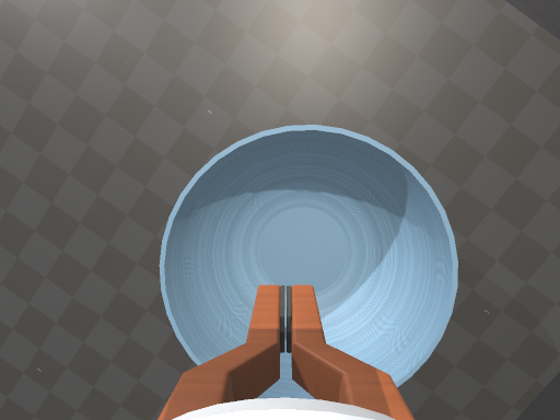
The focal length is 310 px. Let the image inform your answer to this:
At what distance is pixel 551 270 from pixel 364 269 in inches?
5.73

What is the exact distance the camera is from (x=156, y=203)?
0.825ft

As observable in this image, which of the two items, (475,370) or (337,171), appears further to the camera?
(475,370)

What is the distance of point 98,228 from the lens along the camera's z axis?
25.6 cm

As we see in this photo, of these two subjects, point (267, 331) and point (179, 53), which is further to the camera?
point (179, 53)

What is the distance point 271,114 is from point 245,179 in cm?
6.1

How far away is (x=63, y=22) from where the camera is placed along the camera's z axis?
24.2 cm

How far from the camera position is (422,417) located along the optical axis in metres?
0.256

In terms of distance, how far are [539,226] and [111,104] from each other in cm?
34.8

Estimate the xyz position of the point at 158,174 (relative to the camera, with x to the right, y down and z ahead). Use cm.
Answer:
(-9.9, -2.9, 24.9)

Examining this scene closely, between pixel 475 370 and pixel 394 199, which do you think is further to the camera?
pixel 475 370

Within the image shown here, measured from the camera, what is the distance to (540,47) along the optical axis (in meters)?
0.225

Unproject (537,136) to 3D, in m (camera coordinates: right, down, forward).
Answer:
(0.193, -0.055, 0.230)

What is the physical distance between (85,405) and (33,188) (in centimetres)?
19.4

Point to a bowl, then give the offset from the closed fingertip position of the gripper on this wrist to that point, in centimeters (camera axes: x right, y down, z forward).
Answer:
[317,236], offset (2.7, -1.7, 11.7)

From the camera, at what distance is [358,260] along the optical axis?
0.789 feet

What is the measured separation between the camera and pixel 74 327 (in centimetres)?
26.6

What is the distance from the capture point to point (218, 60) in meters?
0.238
